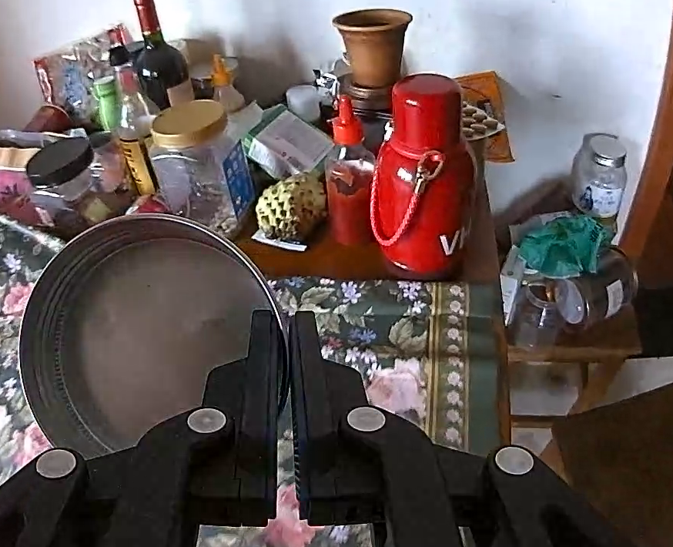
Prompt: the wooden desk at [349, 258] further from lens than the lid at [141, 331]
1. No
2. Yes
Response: 2

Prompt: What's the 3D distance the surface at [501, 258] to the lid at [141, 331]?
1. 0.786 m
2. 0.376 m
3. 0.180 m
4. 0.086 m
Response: 1

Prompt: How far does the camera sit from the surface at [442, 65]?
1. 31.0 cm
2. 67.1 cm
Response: 2

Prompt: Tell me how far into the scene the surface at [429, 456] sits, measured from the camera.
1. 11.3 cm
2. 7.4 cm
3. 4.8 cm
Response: 2

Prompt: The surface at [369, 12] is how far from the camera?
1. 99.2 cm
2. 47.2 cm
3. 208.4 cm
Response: 2

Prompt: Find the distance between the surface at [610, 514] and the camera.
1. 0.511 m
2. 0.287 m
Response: 1

